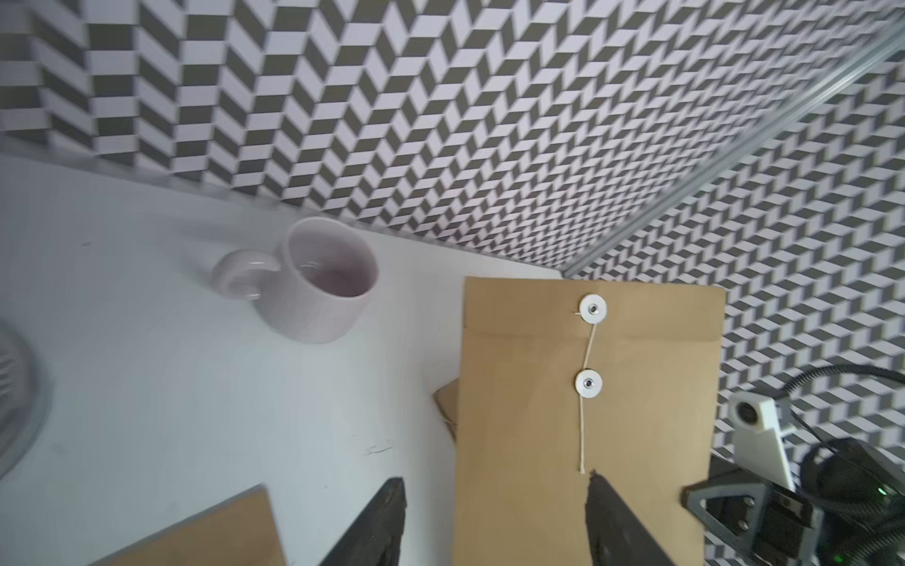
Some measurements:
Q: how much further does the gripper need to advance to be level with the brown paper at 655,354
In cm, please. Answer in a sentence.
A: Looking down the gripper's axis, the fingertips are behind the brown paper at 655,354 by 15.0 cm.
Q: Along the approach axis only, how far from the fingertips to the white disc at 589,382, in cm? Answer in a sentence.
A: Projected onto the approach axis, the distance from the fingertips to the white disc at 589,382 comes to 14.3 cm.
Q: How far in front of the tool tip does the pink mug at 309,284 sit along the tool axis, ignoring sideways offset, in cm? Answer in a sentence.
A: Depth-wise, along the approach, the pink mug at 309,284 lies in front of the fingers by 20.4 cm.
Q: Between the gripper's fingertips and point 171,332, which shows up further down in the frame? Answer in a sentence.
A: In the frame, the gripper's fingertips appear further down.
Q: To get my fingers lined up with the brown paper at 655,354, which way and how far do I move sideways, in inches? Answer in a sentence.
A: For the fingers to line up with the brown paper at 655,354, the hand should shift 5.6 in right.
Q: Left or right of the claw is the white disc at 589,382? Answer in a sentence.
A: With the gripper as reference, the white disc at 589,382 sits to the right.
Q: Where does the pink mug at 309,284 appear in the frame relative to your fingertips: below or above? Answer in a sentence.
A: The pink mug at 309,284 appears above the fingertips in the frame.
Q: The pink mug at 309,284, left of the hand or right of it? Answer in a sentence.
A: To bring the tool in line with the pink mug at 309,284, nudge it left.
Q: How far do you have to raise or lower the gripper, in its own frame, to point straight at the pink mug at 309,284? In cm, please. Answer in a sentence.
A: The up/down offset of the pink mug at 309,284 from the tool axis, in the gripper's own frame, is 2.8 cm down.
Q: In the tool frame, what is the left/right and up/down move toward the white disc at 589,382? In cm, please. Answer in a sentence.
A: The sideways and vertical offset from the gripper's axis to the white disc at 589,382 is 9.0 cm right and 8.3 cm down.
